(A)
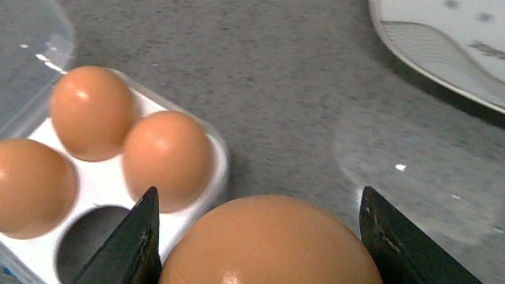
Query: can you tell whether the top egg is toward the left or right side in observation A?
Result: Left.
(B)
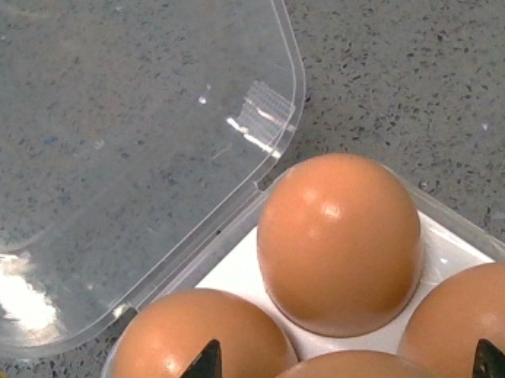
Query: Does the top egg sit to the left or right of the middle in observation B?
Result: Right.
